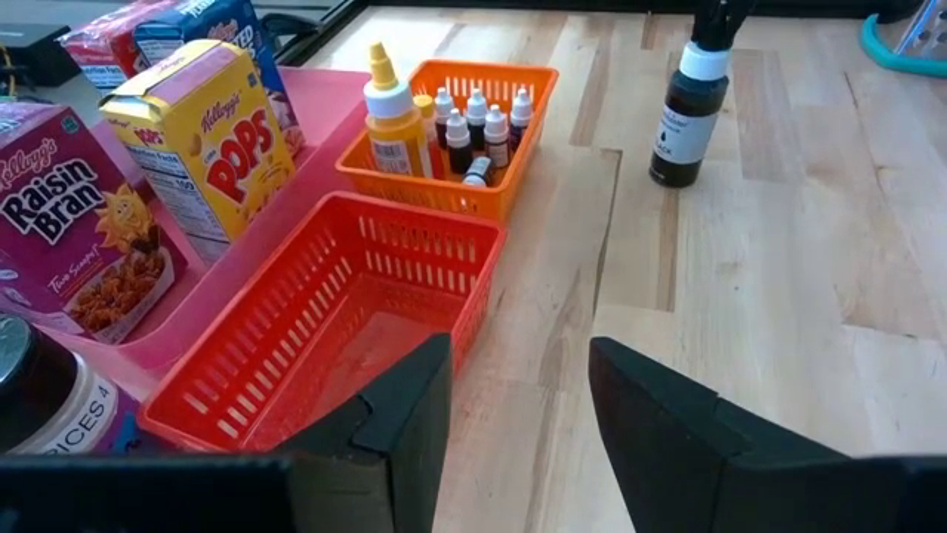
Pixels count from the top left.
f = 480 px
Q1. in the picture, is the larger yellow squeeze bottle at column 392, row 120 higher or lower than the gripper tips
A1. higher

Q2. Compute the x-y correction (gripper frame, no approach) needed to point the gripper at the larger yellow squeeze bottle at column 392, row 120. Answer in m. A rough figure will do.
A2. left: 0.06 metres, up: 0.04 metres

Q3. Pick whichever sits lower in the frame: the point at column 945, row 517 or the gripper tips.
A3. the point at column 945, row 517

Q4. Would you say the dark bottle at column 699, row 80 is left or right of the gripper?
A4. right

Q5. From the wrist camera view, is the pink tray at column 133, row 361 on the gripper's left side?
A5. yes

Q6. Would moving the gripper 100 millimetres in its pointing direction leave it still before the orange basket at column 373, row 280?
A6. yes

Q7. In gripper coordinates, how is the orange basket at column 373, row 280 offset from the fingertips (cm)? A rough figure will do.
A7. left: 8 centimetres, down: 5 centimetres, forward: 19 centimetres

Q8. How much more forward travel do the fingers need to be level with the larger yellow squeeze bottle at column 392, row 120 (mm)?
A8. 199 millimetres

